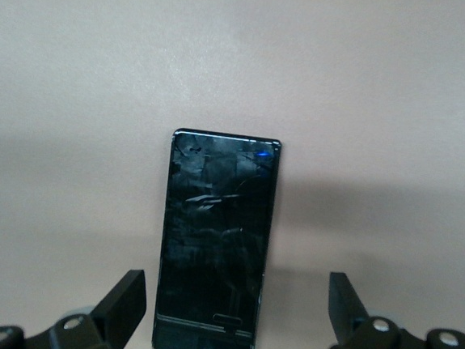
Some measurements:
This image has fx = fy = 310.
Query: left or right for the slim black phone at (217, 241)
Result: Left.
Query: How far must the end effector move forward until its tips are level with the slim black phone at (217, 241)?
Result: Approx. 0.04 meters.
